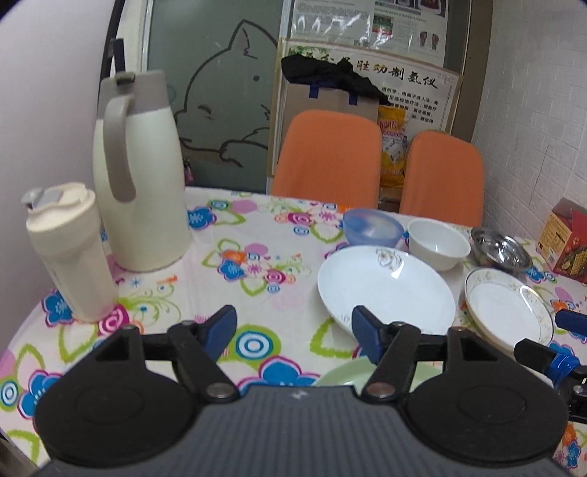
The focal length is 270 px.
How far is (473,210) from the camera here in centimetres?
93.7

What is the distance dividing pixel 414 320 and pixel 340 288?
0.102m

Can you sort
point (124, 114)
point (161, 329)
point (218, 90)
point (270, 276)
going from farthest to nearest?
point (218, 90) > point (270, 276) > point (161, 329) > point (124, 114)

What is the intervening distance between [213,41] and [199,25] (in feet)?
0.487

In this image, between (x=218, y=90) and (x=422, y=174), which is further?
(x=218, y=90)

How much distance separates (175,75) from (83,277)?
1510 mm

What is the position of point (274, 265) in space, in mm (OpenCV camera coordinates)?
(-40, 29, 377)

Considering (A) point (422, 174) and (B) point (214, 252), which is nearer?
(B) point (214, 252)

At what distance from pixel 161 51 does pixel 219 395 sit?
1771 millimetres

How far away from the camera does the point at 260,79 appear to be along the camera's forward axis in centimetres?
123.2

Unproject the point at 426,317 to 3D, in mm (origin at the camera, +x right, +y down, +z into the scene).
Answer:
(154, 92, 310)

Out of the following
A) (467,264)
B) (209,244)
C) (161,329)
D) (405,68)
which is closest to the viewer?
(161,329)

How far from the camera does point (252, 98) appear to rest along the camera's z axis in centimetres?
129.7

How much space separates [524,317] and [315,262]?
1.176 ft

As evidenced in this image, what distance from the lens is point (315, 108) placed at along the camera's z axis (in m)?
1.089

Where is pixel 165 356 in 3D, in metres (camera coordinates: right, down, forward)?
(-0.051, 0.041, 0.086)

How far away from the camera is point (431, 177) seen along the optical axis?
921 mm

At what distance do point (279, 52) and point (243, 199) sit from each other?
1.042 m

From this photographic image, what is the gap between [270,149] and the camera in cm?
138.5

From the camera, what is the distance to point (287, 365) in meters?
0.250

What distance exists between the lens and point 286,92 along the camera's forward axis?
3.526ft

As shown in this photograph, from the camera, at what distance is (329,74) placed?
1017 millimetres
